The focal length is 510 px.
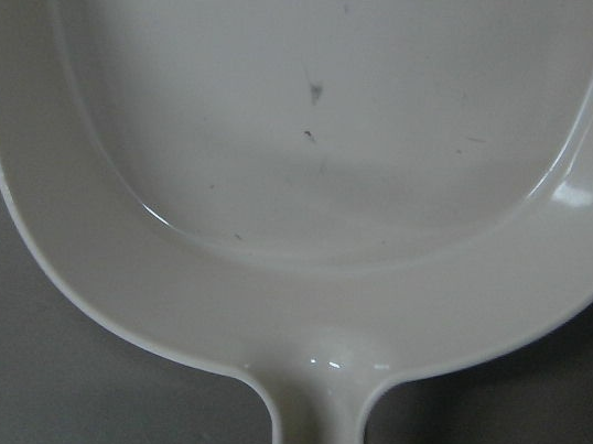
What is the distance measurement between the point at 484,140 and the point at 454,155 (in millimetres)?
12

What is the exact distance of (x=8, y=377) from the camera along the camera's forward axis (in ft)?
0.763

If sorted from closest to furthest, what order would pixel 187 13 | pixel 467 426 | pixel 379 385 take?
pixel 379 385, pixel 187 13, pixel 467 426

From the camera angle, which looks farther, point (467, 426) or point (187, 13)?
point (467, 426)

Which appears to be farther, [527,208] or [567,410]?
[567,410]

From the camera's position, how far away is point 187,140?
0.202 metres

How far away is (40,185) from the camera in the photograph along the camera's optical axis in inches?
7.66

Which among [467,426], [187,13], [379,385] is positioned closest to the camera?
[379,385]

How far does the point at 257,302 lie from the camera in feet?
0.626

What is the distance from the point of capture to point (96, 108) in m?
0.208

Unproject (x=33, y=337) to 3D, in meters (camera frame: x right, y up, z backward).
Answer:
(-0.117, -0.052, -0.229)

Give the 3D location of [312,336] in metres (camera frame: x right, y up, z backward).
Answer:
(0.006, -0.040, -0.181)

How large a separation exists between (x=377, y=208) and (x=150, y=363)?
120 mm

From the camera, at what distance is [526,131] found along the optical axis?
18.5 cm

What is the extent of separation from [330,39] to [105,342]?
0.159m

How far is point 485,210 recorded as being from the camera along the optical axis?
0.628ft

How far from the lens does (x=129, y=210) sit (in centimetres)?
20.8

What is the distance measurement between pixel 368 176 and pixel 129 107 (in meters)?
0.099

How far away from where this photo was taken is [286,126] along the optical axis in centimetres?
19.5

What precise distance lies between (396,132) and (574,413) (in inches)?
5.45

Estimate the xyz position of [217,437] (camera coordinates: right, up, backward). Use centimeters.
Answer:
(-3.5, -9.6, -22.7)

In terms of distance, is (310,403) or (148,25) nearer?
(310,403)

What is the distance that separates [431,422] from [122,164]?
16.7 centimetres
